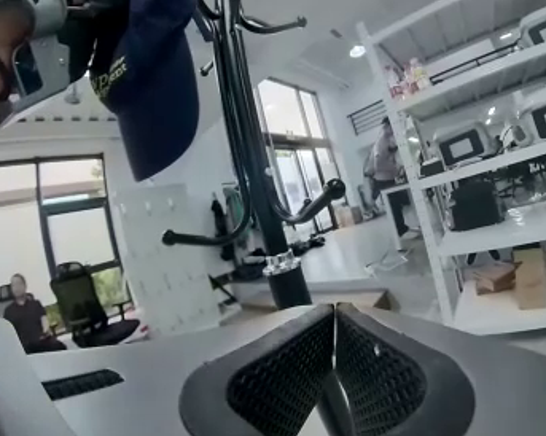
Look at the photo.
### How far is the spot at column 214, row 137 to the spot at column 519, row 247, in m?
4.01 meters

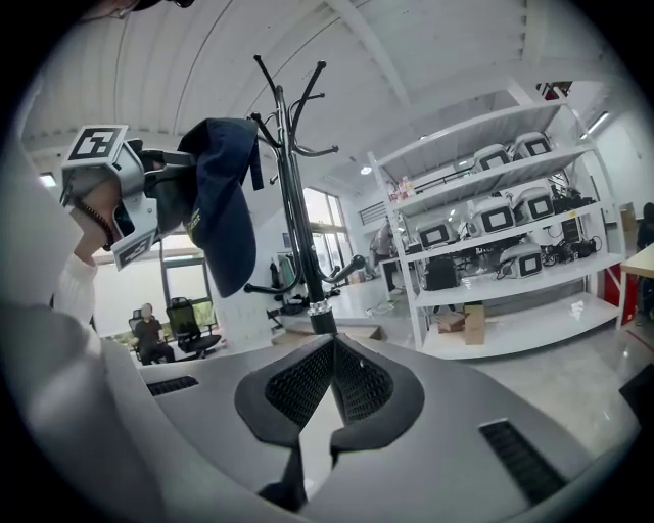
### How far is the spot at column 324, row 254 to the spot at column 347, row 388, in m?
5.23 meters

